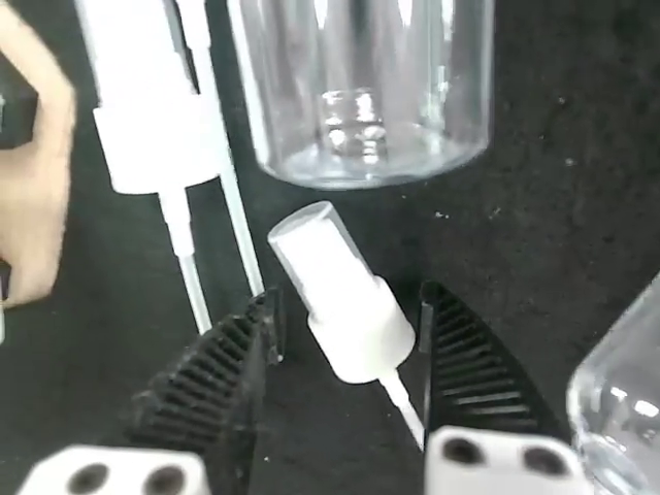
- Is it the spot at (441, 209) or the spot at (55, 344) that's farther from the camera?
- The spot at (55, 344) is farther.
- From the camera's viewpoint, is the spot at (106, 284) closer in than the spot at (174, 65)?
- No
- How far is the spot at (212, 444) from where the picture was taken in centimetres?
- The depth is 8.3 centimeters.
